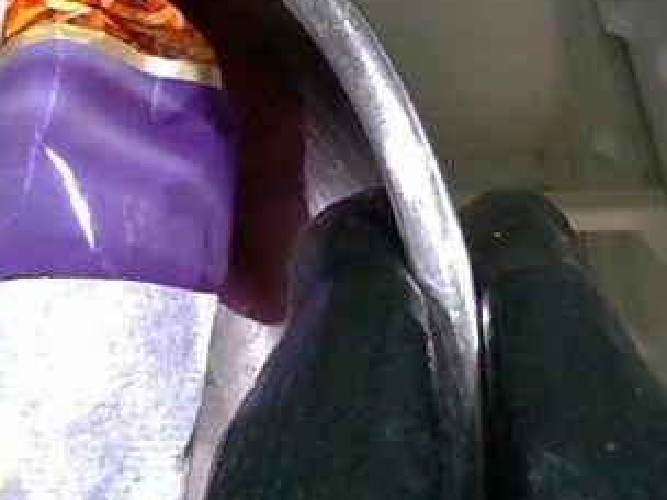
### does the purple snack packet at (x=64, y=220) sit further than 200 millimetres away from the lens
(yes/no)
no

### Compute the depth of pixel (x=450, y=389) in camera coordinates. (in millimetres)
70

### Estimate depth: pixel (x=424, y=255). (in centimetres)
7.6

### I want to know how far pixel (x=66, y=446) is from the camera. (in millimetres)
107

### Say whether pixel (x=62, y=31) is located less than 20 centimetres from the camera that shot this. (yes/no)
yes

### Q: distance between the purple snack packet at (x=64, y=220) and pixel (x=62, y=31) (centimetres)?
2.7

